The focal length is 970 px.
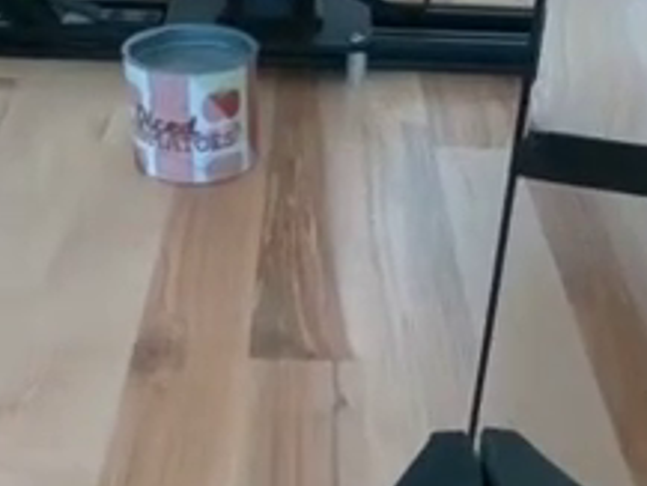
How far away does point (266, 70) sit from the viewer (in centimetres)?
60.5

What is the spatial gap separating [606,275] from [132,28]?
13.11 inches

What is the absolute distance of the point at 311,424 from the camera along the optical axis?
33.5cm

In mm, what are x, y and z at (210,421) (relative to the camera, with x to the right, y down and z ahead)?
(-39, 63, 335)

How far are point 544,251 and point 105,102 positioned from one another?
0.270 metres

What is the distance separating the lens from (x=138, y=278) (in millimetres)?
410

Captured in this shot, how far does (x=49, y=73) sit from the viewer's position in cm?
59.0

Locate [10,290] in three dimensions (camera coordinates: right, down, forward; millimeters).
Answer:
(-128, 20, 398)

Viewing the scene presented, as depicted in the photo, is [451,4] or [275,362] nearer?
[275,362]

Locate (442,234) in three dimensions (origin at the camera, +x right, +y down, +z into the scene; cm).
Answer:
(5.6, -0.4, 44.8)

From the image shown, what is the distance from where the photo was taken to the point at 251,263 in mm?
421

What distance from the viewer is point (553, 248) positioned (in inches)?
17.33

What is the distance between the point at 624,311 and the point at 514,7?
32.5 centimetres

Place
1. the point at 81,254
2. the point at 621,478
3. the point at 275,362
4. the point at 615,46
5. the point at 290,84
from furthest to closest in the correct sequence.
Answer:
the point at 290,84, the point at 81,254, the point at 275,362, the point at 621,478, the point at 615,46

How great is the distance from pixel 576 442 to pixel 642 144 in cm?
16.5

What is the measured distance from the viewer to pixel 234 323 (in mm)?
385

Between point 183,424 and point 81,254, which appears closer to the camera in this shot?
point 183,424

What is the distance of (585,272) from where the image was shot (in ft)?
1.391

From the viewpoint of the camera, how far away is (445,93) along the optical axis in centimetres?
58.5

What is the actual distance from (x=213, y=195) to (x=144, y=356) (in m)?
0.126

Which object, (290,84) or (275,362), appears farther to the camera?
(290,84)

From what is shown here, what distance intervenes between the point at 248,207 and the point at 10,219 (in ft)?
0.359

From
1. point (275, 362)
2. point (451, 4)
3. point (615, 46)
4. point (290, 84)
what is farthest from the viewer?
point (451, 4)
